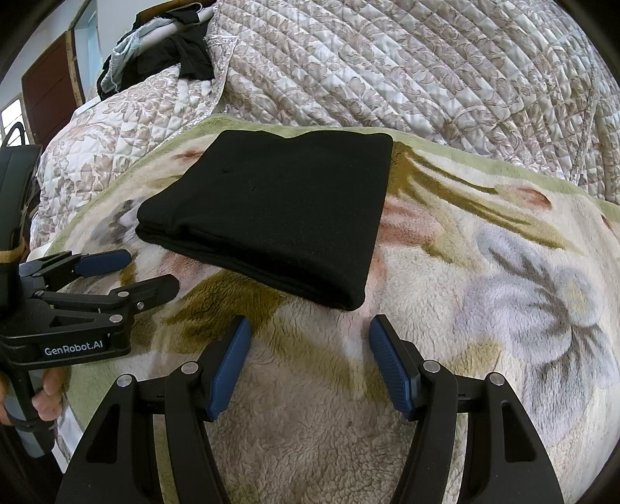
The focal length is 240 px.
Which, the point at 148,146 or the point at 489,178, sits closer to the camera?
the point at 489,178

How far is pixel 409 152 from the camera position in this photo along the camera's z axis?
0.26 meters

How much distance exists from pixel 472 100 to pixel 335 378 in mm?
427

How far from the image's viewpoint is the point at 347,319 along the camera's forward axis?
119 mm

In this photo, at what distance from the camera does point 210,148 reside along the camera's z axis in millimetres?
240

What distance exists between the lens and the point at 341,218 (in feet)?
0.43

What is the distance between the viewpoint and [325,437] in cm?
7.8

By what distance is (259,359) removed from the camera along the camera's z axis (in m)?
0.10

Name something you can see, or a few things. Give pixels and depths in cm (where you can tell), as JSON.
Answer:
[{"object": "blanket", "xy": [484, 271], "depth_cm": 12.8}, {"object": "dark door", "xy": [47, 93]}]

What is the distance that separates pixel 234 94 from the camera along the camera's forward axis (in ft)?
1.34

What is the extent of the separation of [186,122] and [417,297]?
510mm

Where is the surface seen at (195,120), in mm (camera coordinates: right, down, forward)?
(-239, -297, 401)

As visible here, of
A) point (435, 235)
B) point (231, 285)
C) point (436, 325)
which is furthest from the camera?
point (435, 235)

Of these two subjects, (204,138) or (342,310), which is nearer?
(342,310)

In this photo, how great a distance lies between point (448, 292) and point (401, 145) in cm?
23.1

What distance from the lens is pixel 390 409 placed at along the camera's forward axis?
8.4 cm

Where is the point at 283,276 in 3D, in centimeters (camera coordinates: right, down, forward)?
(-1.3, 0.8, 12.7)

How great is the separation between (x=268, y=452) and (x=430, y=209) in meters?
0.20
